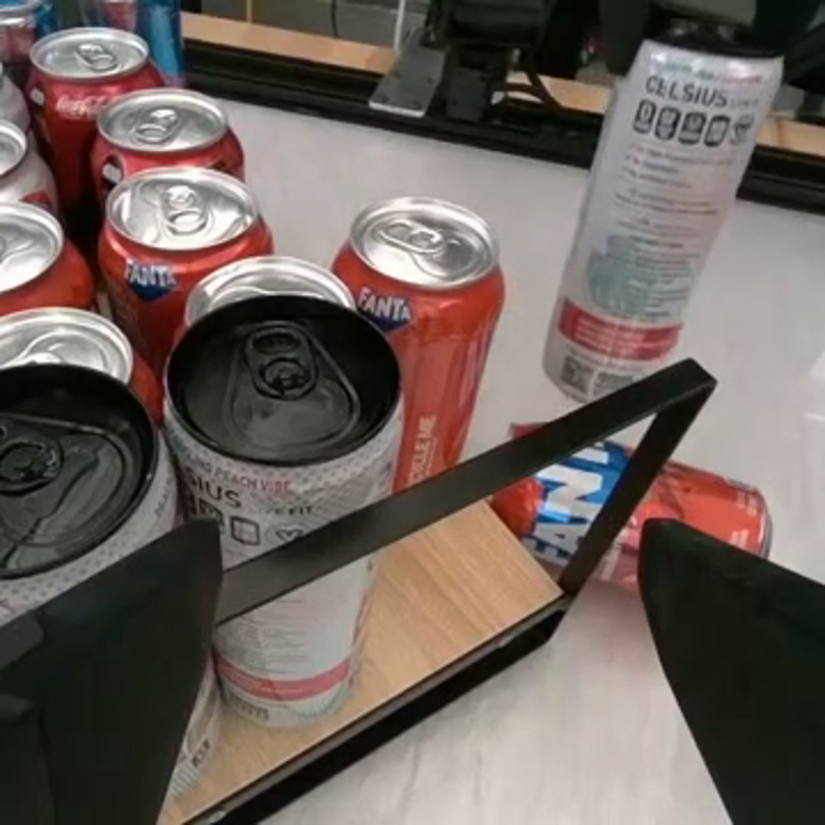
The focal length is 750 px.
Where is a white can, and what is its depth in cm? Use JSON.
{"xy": [693, 95], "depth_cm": 25.6}
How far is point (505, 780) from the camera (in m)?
0.304
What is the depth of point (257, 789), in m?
0.260
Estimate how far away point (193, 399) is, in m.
0.164
